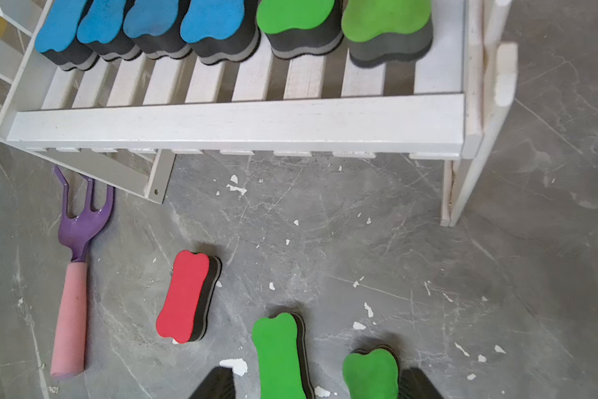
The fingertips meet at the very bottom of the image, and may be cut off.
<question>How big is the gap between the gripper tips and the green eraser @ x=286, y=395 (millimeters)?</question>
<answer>The fingertips are 164 mm from the green eraser @ x=286, y=395.</answer>
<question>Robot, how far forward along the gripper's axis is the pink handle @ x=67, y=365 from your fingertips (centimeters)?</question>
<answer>About 14.1 cm.</answer>
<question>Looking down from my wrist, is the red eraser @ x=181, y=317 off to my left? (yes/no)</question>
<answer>Yes.</answer>
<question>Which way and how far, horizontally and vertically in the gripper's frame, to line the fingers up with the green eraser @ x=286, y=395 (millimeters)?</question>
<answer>The alignment correction needed for the green eraser @ x=286, y=395 in the gripper's own frame is 18 mm left and 136 mm down.</answer>
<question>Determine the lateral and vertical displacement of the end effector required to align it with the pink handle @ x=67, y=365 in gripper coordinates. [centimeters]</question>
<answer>To line the gripper up with the pink handle @ x=67, y=365 in its own frame, it should move 22.9 cm left and 17.4 cm down.</answer>
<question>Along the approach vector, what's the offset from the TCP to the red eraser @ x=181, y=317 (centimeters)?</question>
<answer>About 14.3 cm.</answer>
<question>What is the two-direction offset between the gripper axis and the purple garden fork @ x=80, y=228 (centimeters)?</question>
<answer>The in-plane displacement from the gripper axis to the purple garden fork @ x=80, y=228 amounts to 26.0 cm left and 9.7 cm down.</answer>
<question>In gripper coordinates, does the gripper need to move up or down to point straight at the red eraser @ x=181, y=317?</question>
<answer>To aim directly at the red eraser @ x=181, y=317, the end effector must shift, in its own frame, down.</answer>
